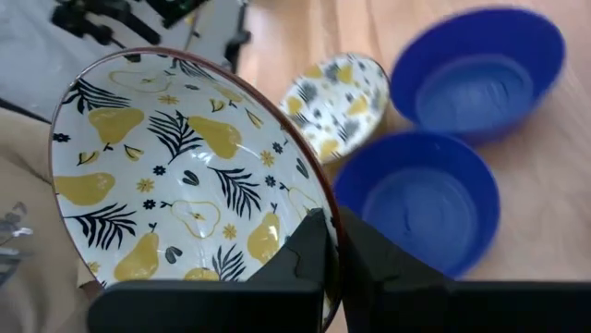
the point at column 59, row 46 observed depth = 215.0 cm
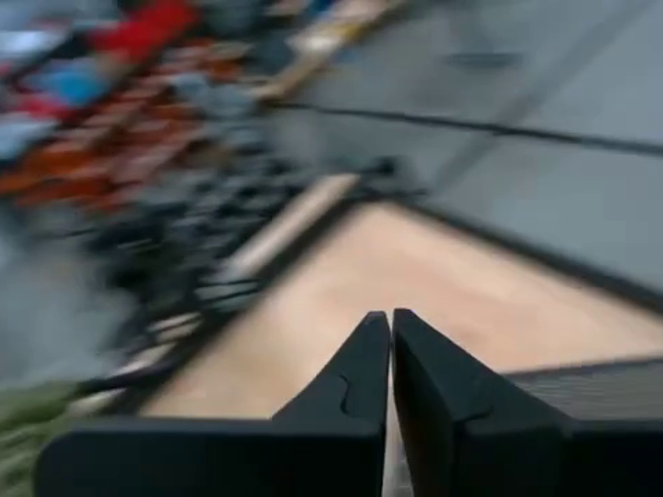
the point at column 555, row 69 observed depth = 253.7 cm
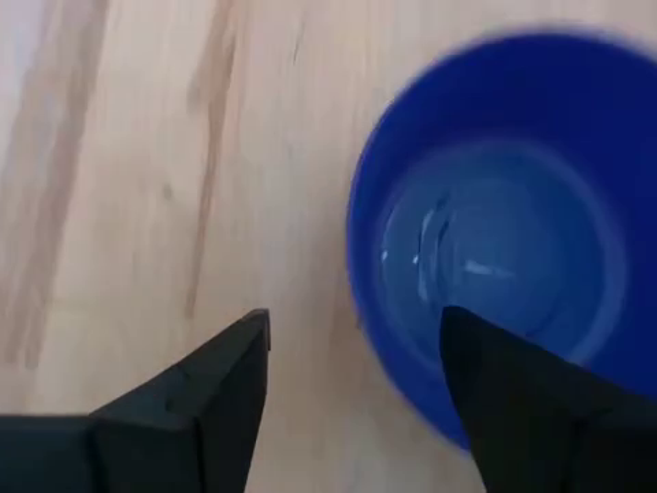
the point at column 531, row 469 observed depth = 7.1 cm
